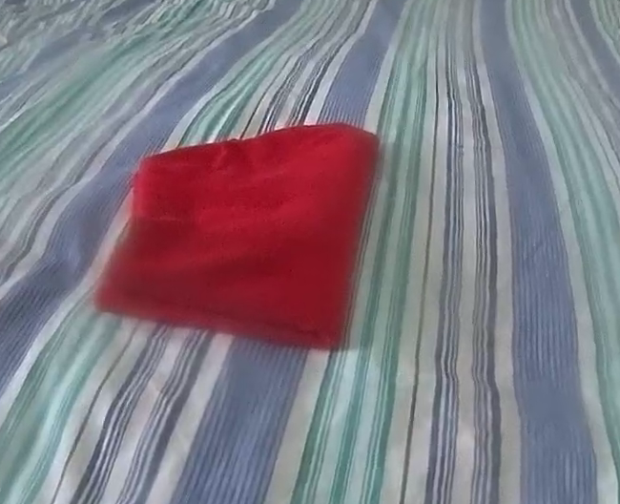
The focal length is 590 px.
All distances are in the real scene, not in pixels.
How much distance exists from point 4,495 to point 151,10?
935 millimetres

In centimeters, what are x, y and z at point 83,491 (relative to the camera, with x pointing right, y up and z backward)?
(-12.7, -13.0, -29.0)

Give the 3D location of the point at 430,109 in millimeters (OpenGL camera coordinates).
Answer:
(136, 164, -644)

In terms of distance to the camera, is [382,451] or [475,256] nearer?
[382,451]

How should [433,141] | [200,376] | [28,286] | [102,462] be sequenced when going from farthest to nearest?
1. [433,141]
2. [28,286]
3. [200,376]
4. [102,462]

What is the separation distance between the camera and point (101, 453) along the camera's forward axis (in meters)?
0.310

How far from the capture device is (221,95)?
672 mm

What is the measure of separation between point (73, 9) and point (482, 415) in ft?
3.665

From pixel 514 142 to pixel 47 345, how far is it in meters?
0.490

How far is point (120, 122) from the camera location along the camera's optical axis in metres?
0.626

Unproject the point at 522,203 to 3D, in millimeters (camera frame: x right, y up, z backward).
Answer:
(191, 49, -508)

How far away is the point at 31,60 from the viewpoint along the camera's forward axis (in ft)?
2.702

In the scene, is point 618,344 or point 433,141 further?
point 433,141

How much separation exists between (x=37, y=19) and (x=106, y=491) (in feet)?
3.481

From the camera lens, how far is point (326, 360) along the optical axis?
1.209ft

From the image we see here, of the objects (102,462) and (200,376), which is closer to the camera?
(102,462)

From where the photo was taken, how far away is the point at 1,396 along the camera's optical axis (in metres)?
0.339

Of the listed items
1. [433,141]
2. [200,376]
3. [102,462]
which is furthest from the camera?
[433,141]

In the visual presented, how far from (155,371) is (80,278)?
0.120 meters

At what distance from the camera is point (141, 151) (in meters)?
0.573

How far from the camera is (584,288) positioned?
16.97 inches

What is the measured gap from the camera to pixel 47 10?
1.099 metres

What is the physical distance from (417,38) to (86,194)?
59.7 centimetres
